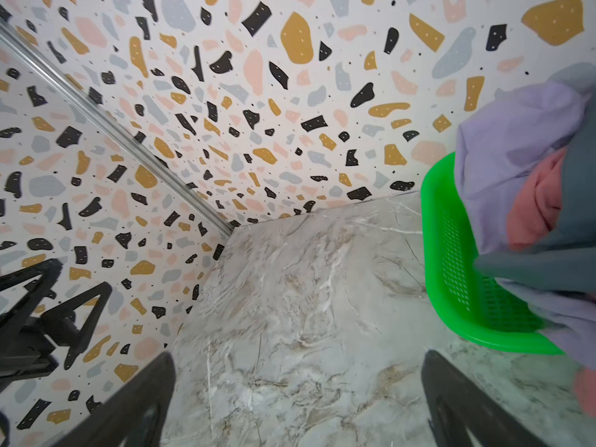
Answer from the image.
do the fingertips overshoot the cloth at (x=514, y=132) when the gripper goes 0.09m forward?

no

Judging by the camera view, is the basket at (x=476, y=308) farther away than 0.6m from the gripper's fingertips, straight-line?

no

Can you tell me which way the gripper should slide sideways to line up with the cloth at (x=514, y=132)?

right

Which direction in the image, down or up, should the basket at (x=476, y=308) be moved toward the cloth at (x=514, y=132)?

up

